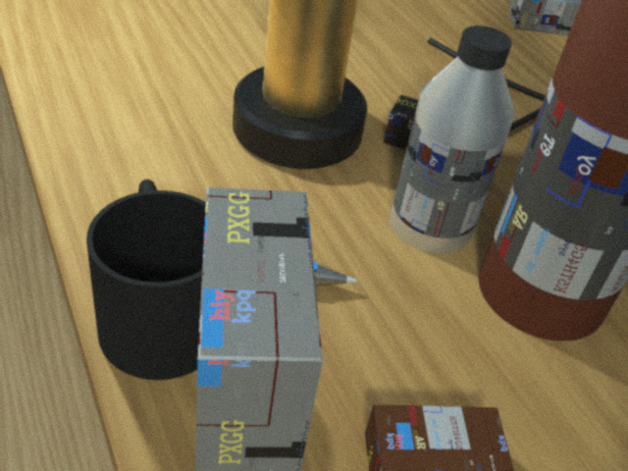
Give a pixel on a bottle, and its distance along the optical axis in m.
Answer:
[454,145], 0.473 m

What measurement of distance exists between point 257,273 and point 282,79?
320 mm

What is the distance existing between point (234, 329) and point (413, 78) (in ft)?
1.656

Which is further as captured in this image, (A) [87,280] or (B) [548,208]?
(A) [87,280]

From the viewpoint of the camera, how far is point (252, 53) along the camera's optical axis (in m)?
0.704

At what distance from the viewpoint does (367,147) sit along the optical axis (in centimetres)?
61.7

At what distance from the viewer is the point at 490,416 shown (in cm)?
40.5

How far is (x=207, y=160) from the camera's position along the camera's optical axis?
58.1cm

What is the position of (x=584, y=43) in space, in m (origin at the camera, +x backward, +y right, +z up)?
(-0.381, 0.135, 0.096)

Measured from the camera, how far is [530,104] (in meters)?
0.695

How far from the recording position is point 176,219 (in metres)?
0.443

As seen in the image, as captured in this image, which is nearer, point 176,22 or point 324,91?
point 324,91

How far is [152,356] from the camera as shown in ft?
1.367

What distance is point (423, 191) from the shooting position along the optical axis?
50.5cm

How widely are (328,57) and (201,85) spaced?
0.153 meters

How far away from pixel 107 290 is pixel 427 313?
207mm

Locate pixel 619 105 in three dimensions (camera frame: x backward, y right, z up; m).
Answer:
(-0.376, 0.151, 0.064)

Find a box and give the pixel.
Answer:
(256,332)

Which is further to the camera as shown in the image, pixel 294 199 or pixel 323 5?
pixel 323 5
